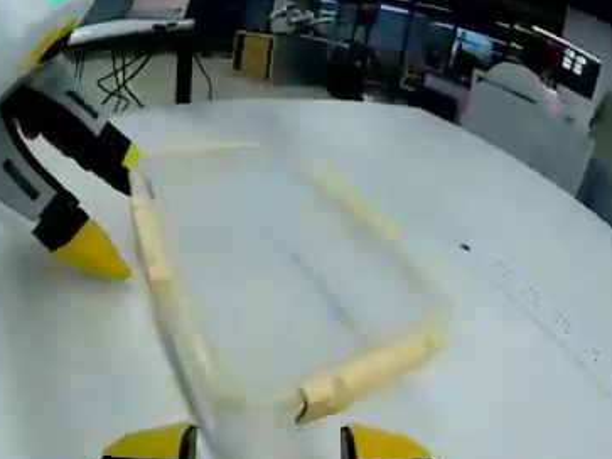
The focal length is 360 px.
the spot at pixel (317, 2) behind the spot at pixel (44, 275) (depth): 180.3 inches.
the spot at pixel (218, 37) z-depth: 192.5 inches.
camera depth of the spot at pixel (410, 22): 169.6 inches.
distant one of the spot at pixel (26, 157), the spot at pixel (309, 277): The spot at pixel (309, 277).
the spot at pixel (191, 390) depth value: 6.1 inches.
